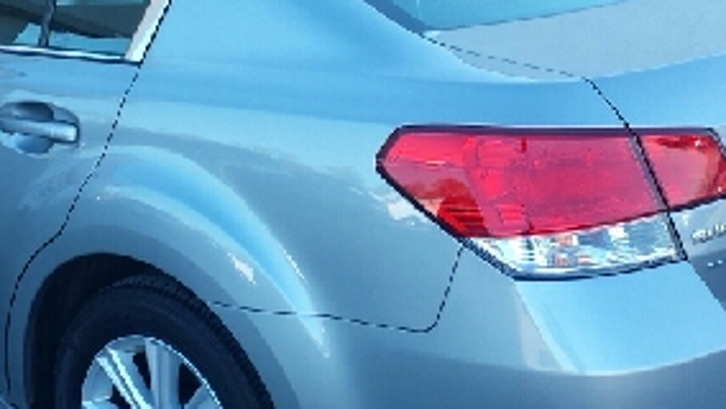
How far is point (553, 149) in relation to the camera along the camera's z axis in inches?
110

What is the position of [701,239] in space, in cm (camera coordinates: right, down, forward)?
(57, 6, 287)

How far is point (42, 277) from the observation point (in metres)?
3.41

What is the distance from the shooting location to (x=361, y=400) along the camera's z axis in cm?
292

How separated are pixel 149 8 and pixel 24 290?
0.65m

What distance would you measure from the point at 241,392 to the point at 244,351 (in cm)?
8

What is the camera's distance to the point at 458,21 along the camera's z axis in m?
3.13

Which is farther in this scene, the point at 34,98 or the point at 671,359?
the point at 34,98

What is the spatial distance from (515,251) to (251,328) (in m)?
0.53

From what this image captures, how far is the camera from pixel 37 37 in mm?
3523

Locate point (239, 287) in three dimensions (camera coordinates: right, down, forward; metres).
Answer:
(-0.22, 0.15, 3.02)

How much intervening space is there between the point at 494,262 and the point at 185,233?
630 mm

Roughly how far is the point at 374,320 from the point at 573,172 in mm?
420

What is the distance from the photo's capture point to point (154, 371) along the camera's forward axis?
10.9 feet

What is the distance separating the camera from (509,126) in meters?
2.80

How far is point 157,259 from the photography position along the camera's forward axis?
3141mm

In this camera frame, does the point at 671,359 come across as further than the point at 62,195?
No

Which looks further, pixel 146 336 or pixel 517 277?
pixel 146 336

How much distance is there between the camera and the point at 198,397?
326 cm

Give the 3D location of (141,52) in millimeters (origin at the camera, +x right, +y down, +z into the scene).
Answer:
(-435, -299, 3299)

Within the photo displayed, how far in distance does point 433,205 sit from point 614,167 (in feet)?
0.99
